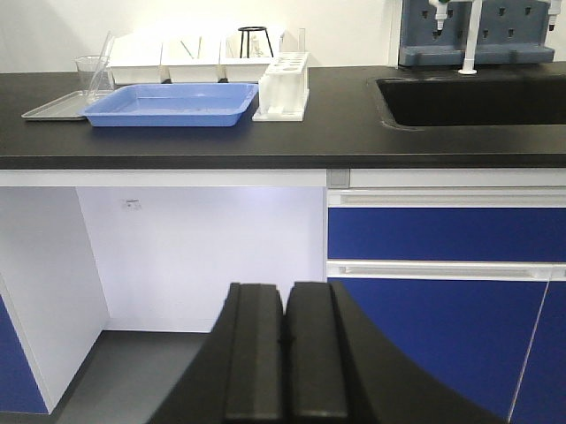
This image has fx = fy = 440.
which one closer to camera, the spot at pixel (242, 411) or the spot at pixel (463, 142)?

the spot at pixel (242, 411)

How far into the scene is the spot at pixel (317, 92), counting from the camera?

roughly 104.5 centimeters

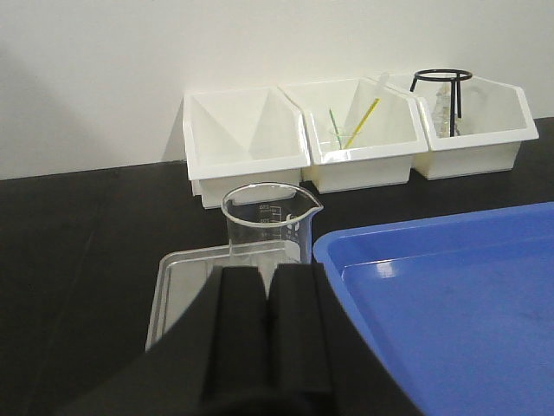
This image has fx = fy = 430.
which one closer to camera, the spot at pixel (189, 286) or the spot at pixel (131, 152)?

the spot at pixel (189, 286)

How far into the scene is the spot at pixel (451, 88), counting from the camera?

roughly 61.2 centimeters

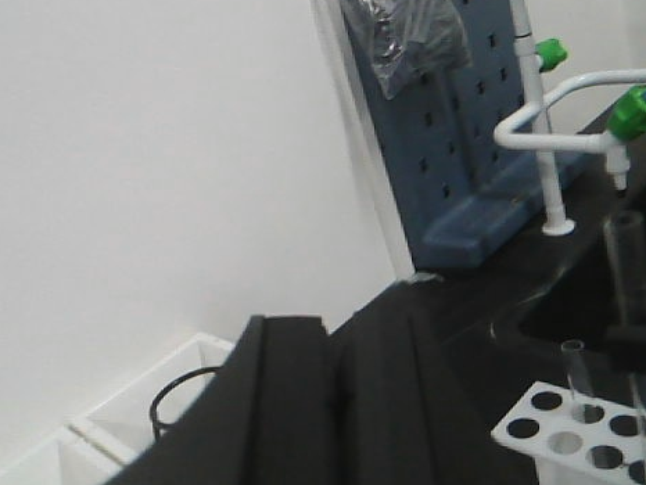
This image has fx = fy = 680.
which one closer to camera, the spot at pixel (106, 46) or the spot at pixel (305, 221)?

the spot at pixel (106, 46)

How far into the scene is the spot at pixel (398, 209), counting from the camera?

roughly 93.1 centimeters

